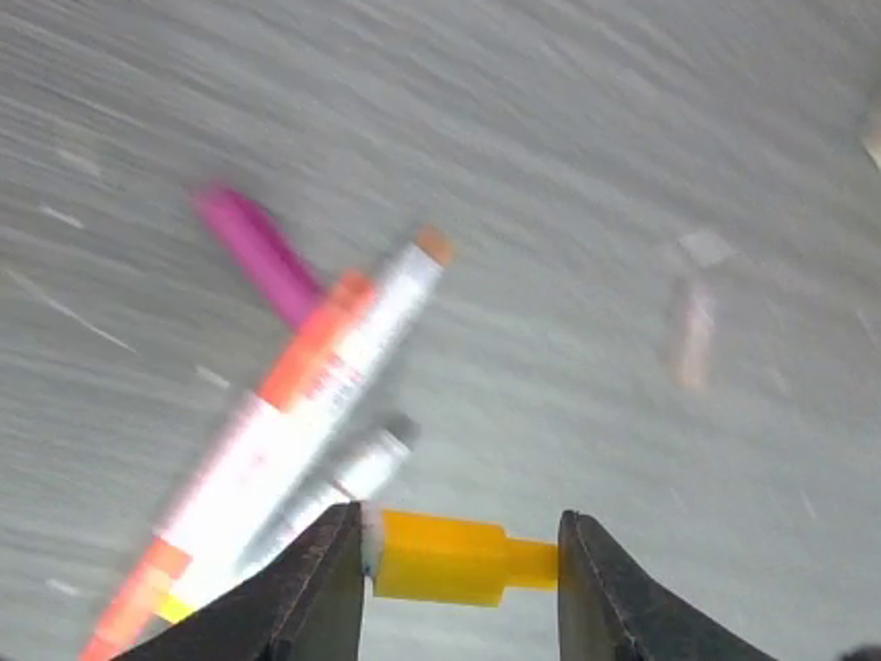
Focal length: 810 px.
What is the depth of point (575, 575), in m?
0.12
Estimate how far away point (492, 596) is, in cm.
14.7
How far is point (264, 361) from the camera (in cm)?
22.9
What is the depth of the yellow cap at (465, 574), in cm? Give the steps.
Real span ≈ 1.5 cm
Edges: (462, 604), (472, 522)
Span in the image = √((472 - 462)² + (604 - 522)²) = 83 px
Distance = focal length · real span / span in the image = 810 · 1.5 / 83 = 14.6 cm
